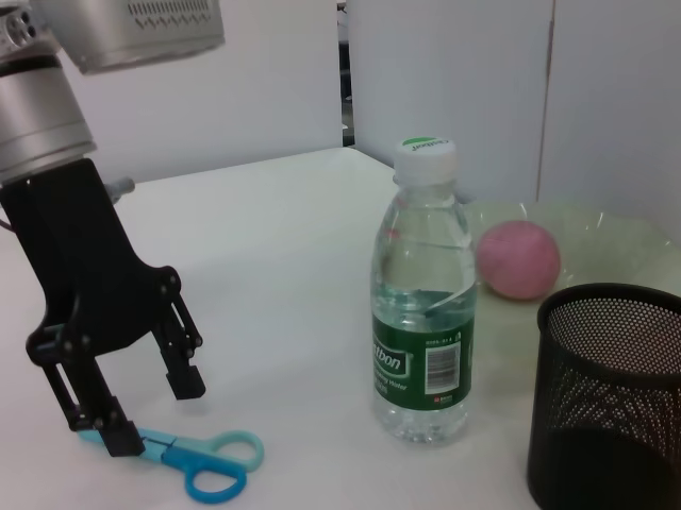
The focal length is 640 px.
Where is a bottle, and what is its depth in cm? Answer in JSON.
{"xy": [424, 260], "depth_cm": 34.0}
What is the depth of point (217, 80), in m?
0.855
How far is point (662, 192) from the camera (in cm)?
49.8
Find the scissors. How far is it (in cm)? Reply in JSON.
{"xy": [189, 456], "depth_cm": 38.0}
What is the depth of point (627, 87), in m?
0.505
